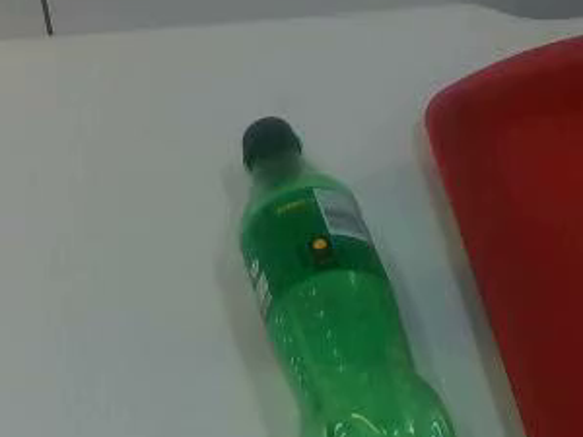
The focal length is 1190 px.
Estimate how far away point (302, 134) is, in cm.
67.7
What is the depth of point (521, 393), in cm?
51.8
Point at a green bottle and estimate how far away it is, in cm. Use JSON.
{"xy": [379, 436], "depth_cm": 47.8}
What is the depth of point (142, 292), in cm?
59.4
